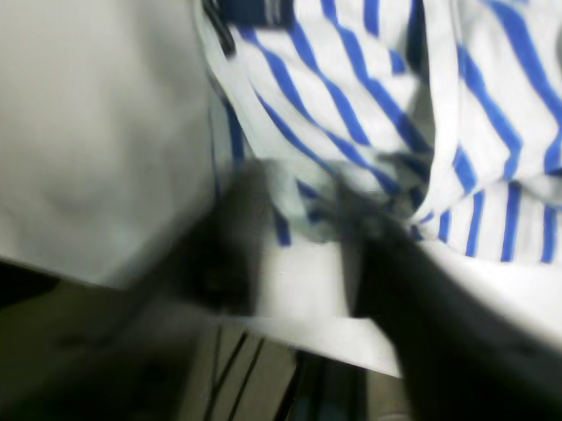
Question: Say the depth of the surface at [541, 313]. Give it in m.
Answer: 0.178 m

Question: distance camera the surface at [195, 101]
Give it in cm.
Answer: 19.2 cm

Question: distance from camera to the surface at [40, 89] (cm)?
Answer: 20.9 cm

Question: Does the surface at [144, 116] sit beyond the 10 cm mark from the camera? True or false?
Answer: true

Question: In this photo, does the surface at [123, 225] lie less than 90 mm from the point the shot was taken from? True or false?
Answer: false

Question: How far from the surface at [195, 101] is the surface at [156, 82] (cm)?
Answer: 2.5 cm

